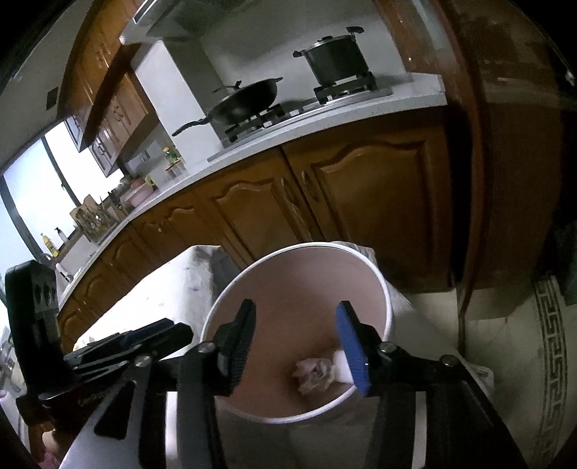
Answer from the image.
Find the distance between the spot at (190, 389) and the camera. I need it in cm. 5.5
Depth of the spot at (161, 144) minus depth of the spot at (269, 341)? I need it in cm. 110.6
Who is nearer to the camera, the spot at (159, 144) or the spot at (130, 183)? spot at (159, 144)
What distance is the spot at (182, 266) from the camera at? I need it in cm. 43.5
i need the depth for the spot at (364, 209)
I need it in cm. 64.5
